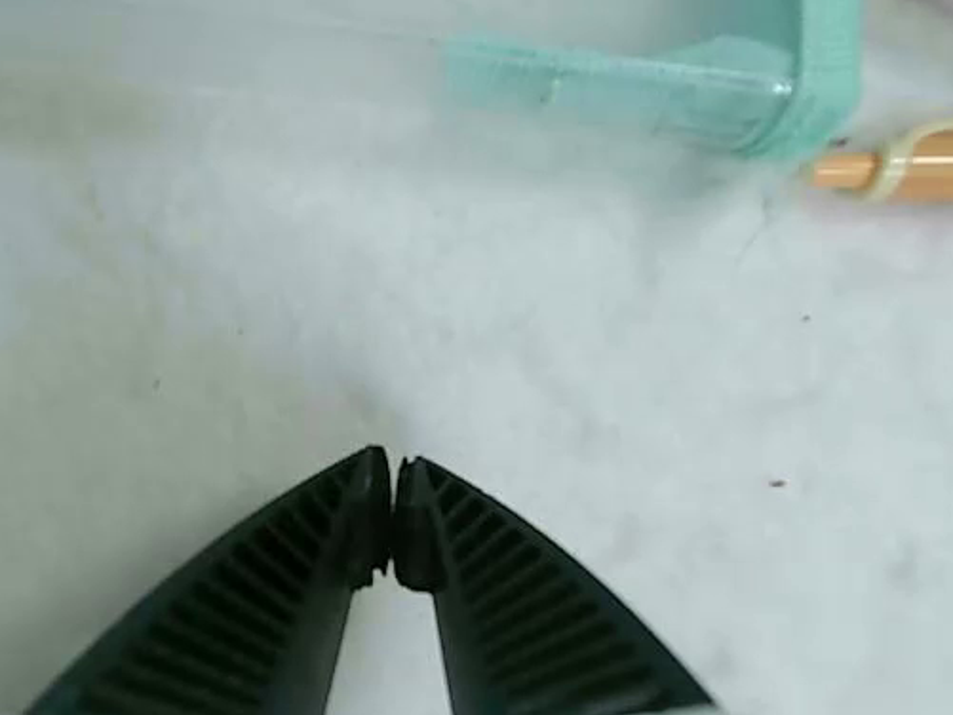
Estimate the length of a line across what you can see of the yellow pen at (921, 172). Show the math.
Real span ≈ 1.6 cm
Endpoints: (920, 127), (922, 203)
Span in the image = √((922 − 920)² + (203 − 127)²) = 76 px
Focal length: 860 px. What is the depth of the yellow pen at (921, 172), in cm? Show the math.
Distance = focal length × real span ÷ span in the image = 860 × 1.6 ÷ 76 = 18.1 cm
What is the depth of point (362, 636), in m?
0.177
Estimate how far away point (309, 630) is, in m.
0.104
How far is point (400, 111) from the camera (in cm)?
18.8
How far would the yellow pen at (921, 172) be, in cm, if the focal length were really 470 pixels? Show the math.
Distance = focal length × real span ÷ span in the image = 470 × 1.6 ÷ 76 = 9.9 cm
